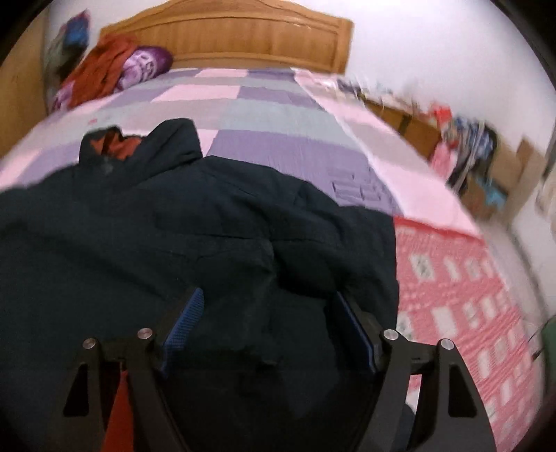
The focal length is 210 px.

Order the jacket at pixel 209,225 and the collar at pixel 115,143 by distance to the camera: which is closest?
The jacket.

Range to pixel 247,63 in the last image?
Pixel 247,63 in the last image sits about 1.13 m away.

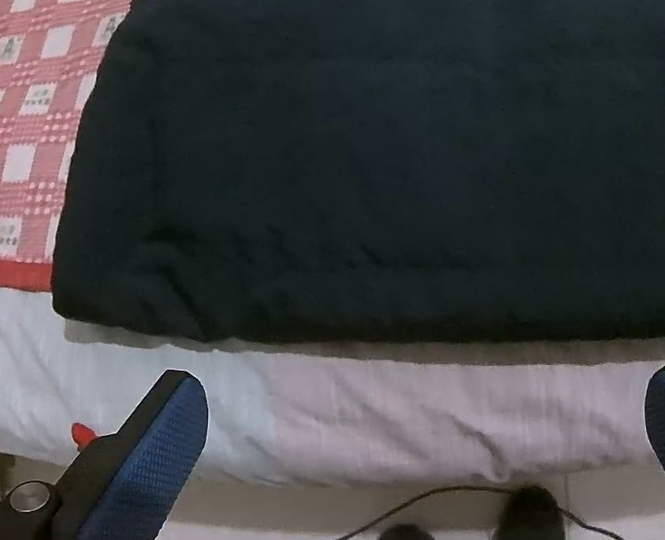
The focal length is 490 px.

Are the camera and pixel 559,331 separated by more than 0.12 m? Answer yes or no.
Yes.

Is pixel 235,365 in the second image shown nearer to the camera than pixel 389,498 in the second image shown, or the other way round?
Pixel 235,365 in the second image shown is closer to the camera.

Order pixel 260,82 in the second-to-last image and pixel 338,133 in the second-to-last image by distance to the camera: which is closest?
pixel 338,133 in the second-to-last image

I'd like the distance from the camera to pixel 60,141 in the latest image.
Roughly 0.43 m.

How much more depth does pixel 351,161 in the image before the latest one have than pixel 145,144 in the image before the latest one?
Roughly 0.16 m.

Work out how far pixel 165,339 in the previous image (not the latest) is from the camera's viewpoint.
Its depth is about 0.07 m.

